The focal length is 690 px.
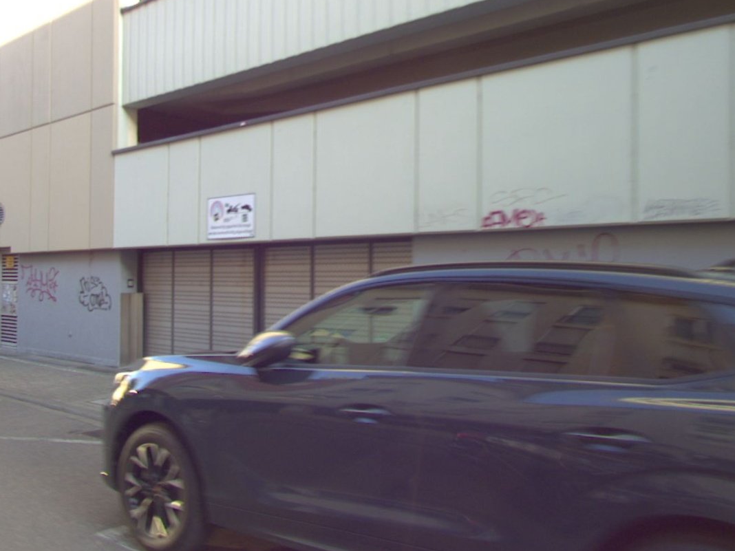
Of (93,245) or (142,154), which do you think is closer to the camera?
(142,154)

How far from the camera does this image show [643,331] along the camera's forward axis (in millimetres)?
2460

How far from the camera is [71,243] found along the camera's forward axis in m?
12.0

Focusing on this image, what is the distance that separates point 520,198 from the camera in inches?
274

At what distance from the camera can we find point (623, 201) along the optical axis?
6.40 m

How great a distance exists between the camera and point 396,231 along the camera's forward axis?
7799 millimetres

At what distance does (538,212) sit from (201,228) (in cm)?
501

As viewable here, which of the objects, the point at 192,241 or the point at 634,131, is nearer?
the point at 634,131

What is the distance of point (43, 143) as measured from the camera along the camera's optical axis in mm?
12617

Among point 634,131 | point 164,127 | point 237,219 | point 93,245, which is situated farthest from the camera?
point 164,127

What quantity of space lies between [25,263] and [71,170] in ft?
8.47

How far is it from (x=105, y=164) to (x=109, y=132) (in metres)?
0.54

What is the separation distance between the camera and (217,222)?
9631 millimetres

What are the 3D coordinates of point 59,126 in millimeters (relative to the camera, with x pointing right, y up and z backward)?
(-5742, 2697, -12228)

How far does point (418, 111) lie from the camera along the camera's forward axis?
765 cm

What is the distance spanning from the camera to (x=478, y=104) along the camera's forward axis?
7.23 metres

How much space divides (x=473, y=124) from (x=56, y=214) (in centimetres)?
856

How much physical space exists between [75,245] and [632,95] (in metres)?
9.43

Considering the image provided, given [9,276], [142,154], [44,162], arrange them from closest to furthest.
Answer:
1. [142,154]
2. [44,162]
3. [9,276]

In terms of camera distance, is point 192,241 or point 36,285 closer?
point 192,241

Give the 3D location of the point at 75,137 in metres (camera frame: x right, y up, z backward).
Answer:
(-5.30, 2.43, -11.92)

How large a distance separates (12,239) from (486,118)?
34.5 ft

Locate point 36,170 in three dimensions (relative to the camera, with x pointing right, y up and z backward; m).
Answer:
(-6.48, 2.00, -12.81)
